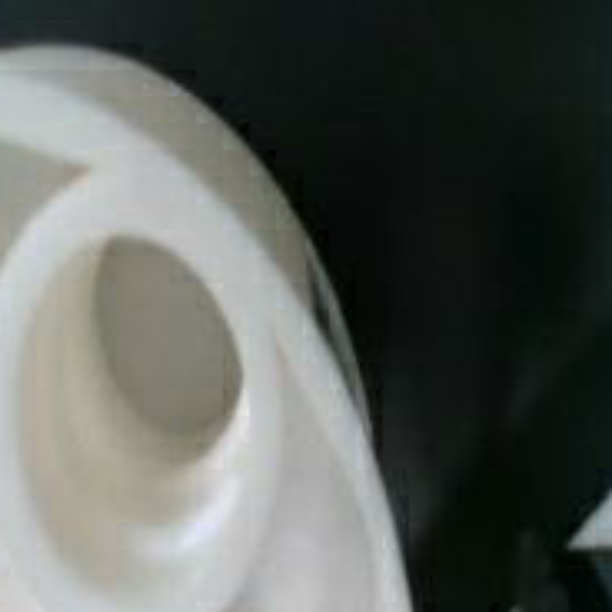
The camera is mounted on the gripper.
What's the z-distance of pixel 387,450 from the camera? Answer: 95 mm
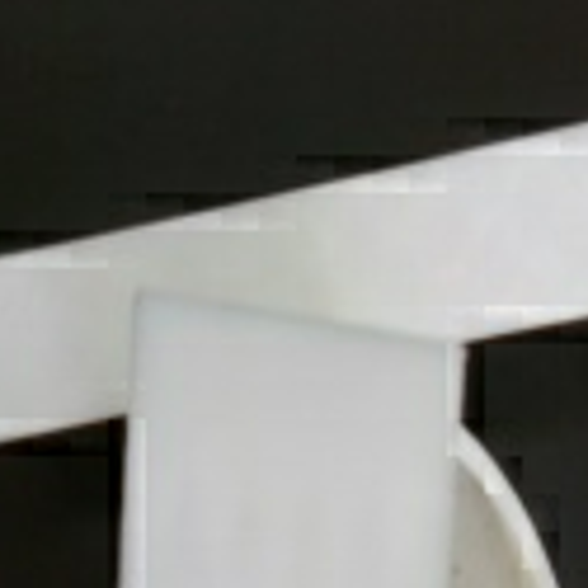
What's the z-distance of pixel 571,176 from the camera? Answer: 143 mm
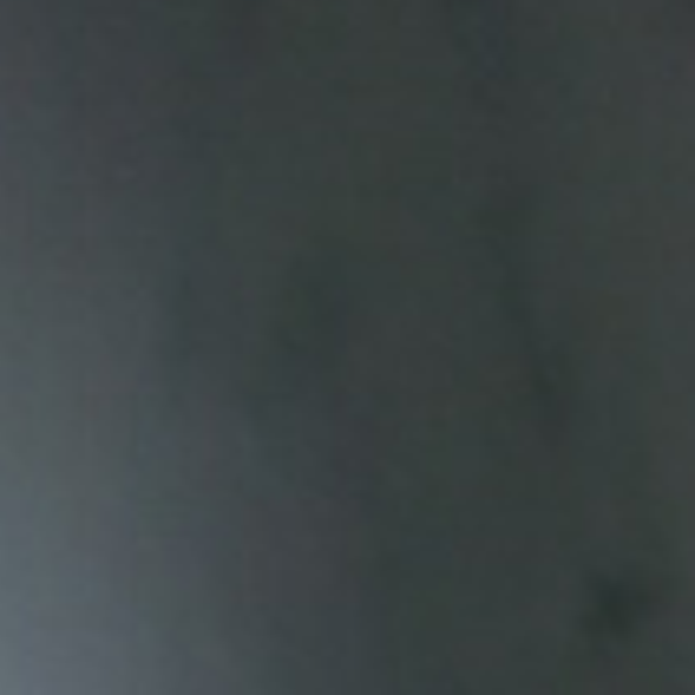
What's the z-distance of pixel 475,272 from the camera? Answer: 154 mm
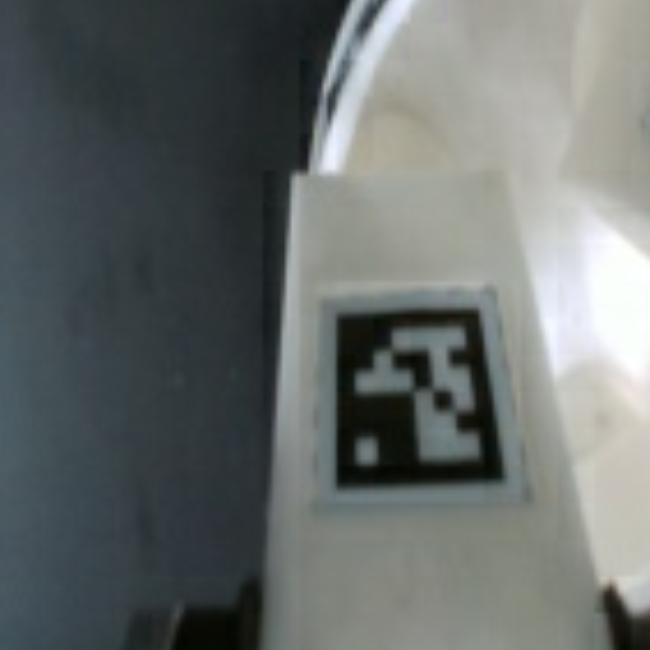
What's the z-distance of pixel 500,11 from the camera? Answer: 148 mm
